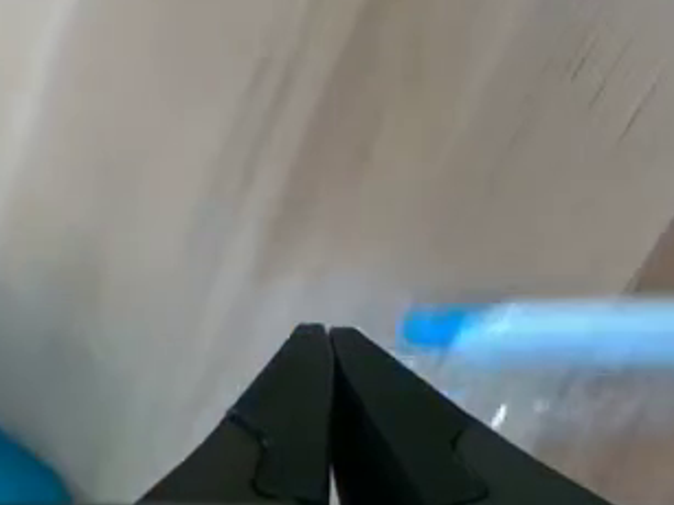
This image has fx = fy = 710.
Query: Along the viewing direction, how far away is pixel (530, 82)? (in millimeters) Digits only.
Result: 142
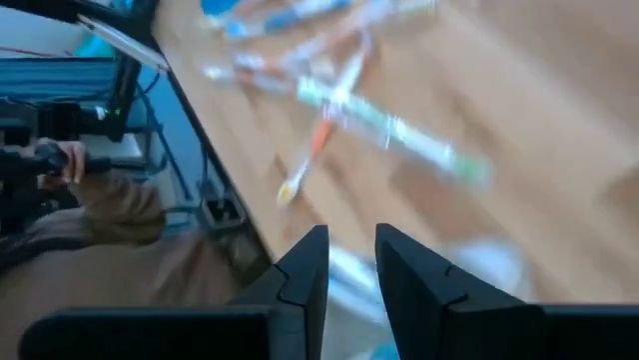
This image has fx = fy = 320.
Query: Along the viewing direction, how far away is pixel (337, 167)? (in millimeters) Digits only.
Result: 320
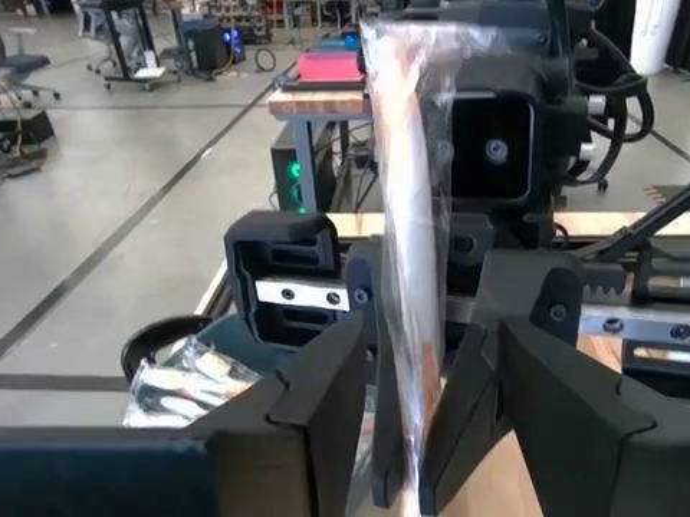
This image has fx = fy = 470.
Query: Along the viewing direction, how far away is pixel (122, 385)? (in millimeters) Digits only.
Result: 1698
